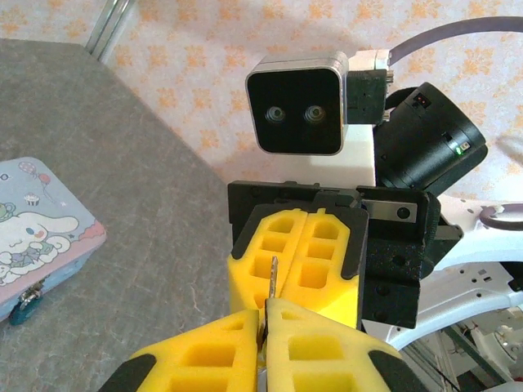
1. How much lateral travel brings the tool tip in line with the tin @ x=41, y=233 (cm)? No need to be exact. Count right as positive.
-22
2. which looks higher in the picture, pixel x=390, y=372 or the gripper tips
the gripper tips
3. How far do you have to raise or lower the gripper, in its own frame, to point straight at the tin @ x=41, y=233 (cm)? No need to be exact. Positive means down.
10
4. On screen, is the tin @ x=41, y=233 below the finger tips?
no
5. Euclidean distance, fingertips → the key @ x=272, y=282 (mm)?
15
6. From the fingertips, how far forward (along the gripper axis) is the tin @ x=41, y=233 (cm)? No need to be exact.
19
